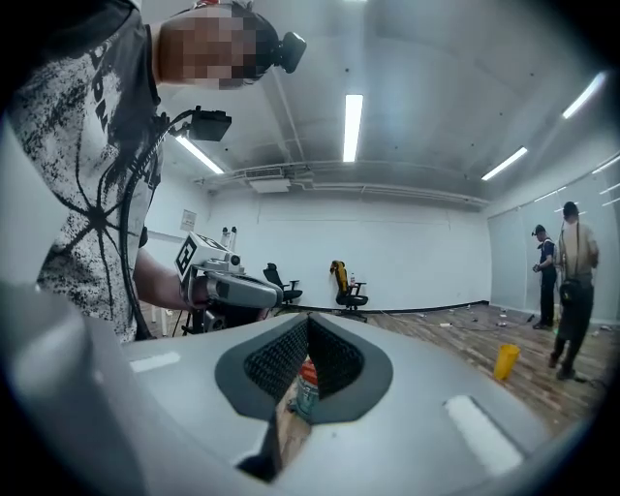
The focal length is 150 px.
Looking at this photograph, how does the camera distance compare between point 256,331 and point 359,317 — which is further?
point 359,317

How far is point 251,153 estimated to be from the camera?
9.663 feet

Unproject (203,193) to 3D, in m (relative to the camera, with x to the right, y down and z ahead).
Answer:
(-3.321, -1.497, 3.872)

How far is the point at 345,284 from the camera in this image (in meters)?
2.968

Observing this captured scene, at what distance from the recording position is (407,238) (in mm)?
3174

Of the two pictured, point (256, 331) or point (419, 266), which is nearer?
point (256, 331)

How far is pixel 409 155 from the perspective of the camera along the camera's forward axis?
2.517 meters

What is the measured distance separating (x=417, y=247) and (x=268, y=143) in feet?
13.520

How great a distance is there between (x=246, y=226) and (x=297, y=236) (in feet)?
4.965

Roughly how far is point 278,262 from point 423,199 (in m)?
4.145

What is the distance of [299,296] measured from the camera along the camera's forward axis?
10.790 ft

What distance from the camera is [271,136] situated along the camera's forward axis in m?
2.500

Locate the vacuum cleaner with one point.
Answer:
(305,386)

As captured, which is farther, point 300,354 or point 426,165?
point 426,165

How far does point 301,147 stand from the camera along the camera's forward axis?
280.0 centimetres

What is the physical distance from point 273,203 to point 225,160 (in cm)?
168.5

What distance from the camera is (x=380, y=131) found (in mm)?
2158

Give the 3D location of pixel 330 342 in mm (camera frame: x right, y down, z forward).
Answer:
(13, 63, 80)
